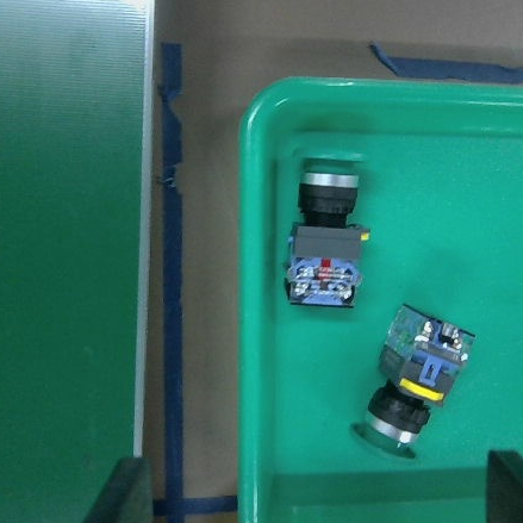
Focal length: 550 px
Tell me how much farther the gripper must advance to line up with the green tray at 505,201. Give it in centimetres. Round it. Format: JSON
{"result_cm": 16}
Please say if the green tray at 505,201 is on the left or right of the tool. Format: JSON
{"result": "right"}
